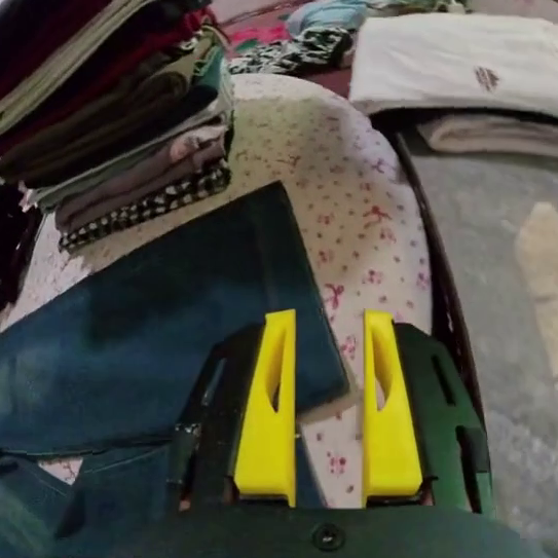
distance camera the spot at pixel <528, 255>
[cm] Just the number.
=> 17.4
Relative to the camera, is the spot at pixel <507, 385> farther off than the spot at pixel <348, 189>? Write 1 for yes and 0 for no.
=> 0
Report the depth value at the spot at pixel <466, 209>. [cm] Just the number.
=> 21.1
The spot at pixel <555, 223> or the spot at pixel <557, 461>: which one is farther away from the camera?
=> spot at pixel <555, 223>
Quick one: depth of the spot at pixel <522, 424> in cm? Just the number.
=> 12.6
